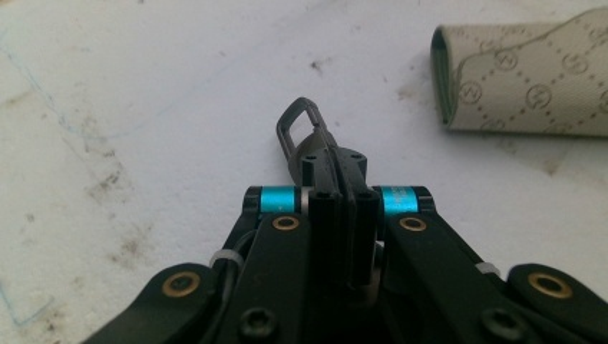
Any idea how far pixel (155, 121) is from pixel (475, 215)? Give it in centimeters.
That's roughly 15.6 cm.

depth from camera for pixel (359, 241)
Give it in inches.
Around 3.2 in.

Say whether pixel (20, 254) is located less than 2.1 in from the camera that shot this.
No

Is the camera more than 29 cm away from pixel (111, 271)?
No

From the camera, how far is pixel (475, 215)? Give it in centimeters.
Somewhere near 11.9 cm.

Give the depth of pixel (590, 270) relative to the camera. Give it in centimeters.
The camera is 10.5 cm from pixel (590, 270).

